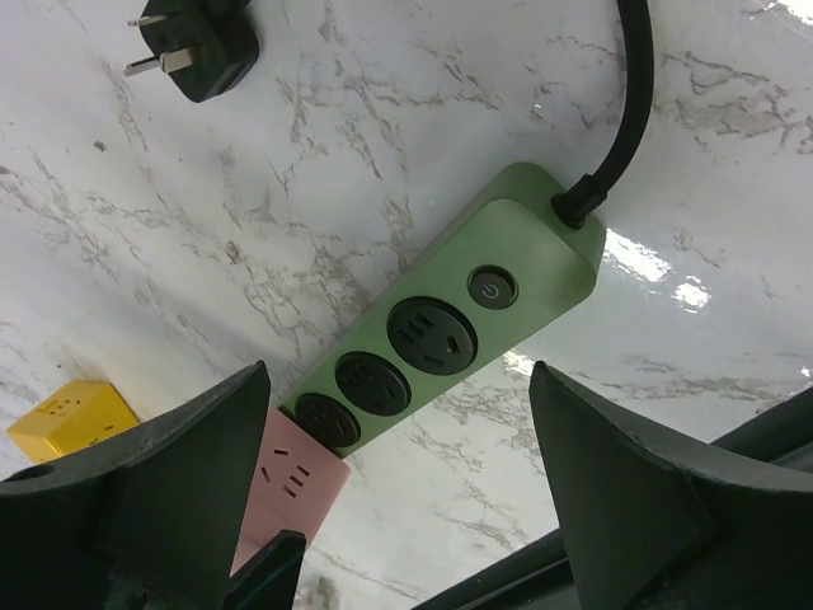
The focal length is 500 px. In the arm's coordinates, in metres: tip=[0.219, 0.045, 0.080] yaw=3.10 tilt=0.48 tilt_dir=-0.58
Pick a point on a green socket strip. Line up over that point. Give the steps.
Green socket strip: at (506, 267)
Going straight down, the gripper lands at: (444, 302)
Gap right in the picture ~ 0.020 m
Gap up in the picture ~ 0.019 m
Picture right, in the arm's axes = (cos(yaw), sin(yaw)) = (cos(3.10), sin(3.10)) = (-0.999, 0.042)
Picture up, in the arm's axes = (-sin(yaw), cos(yaw)) = (-0.042, -0.999)
Move = gap right * picture right + gap up * picture up = 0.020 * (-0.999, 0.042) + 0.019 * (-0.042, -0.999) = (-0.021, -0.018) m
New position = tip + move = (0.219, 0.045) + (-0.021, -0.018) = (0.198, 0.027) m
Length of the move = sqrt((-0.021)**2 + (-0.018)**2) = 0.028 m
Lined up before the move (within 0.02 m)? 0.028 >= 0.02, so no
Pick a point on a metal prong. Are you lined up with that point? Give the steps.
Metal prong: at (175, 60)
Going straight down, the gripper lands at: (444, 302)
Gap right in the picture ~ -0.097 m
Gap up in the picture ~ 0.074 m
Picture right, in the arm's axes = (cos(yaw), sin(yaw)) = (cos(3.10), sin(3.10)) = (-0.999, 0.042)
Picture up, in the arm's axes = (-sin(yaw), cos(yaw)) = (-0.042, -0.999)
Move = gap right * picture right + gap up * picture up = -0.097 * (-0.999, 0.042) + 0.074 * (-0.042, -0.999) = (0.094, -0.078) m
New position = tip + move = (0.219, 0.045) + (0.094, -0.078) = (0.313, -0.033) m
Length of the move = sqrt(0.094**2 + (-0.078)**2) = 0.122 m
Lined up (within 0.02 m)? 0.122 >= 0.02, so no
